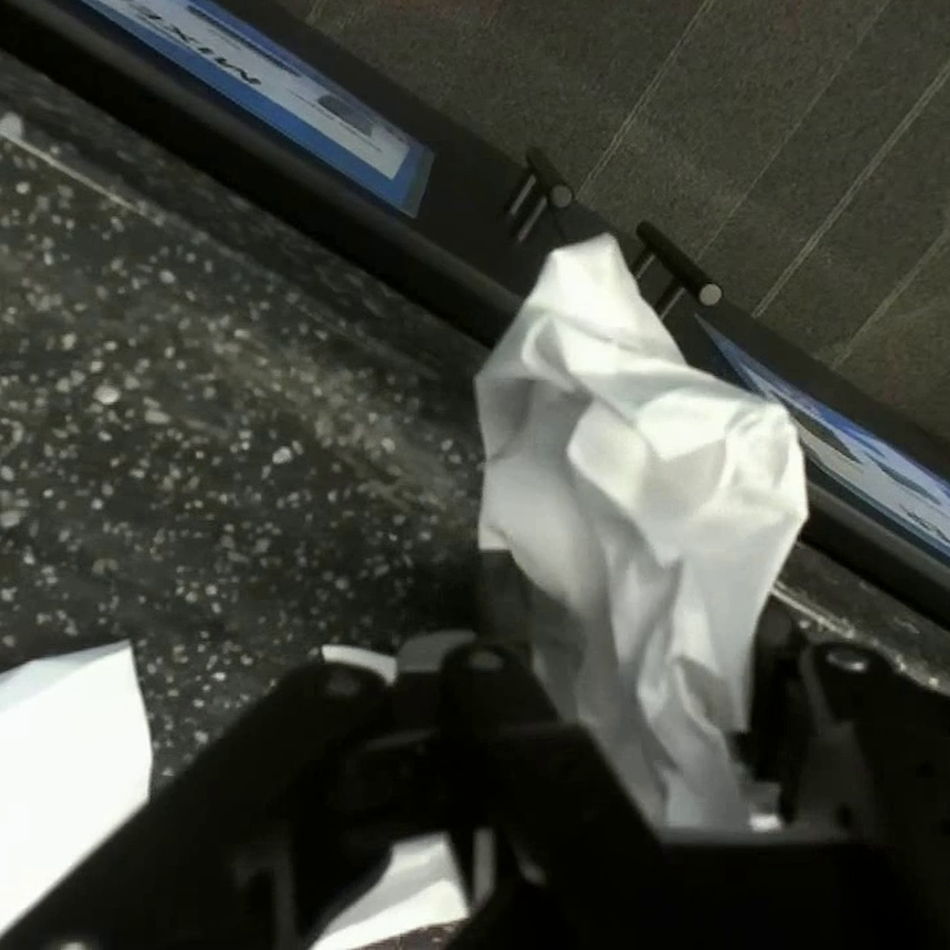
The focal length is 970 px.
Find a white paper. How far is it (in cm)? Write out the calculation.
Pixel: (644, 476)
Endpoints: (479, 535), (797, 530)
Span in the image = √((797 − 479)² + (535 − 530)²) = 318 px
Real span ≈ 4.9 cm
Depth = focal length × real span ÷ span in the image = 970 × 4.9 ÷ 318 = 14.9 cm
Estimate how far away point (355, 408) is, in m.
0.17
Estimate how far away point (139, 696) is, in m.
0.19
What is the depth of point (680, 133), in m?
0.94
